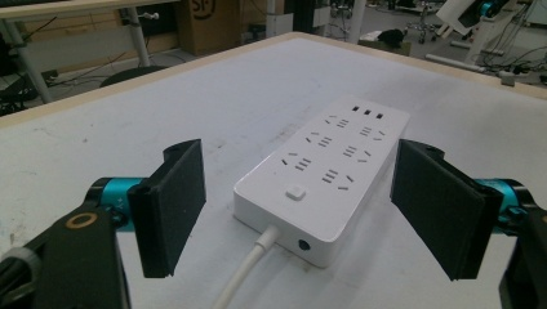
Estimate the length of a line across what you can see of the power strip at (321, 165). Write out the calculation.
Real size ≈ 8.6 cm
Edge pixels: (285, 144), (369, 194)
Size in pixels = √((369 - 285)² + (194 - 144)²) = 98 px
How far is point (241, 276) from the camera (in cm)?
17.6
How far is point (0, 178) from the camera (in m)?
0.257
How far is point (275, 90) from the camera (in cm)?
42.6
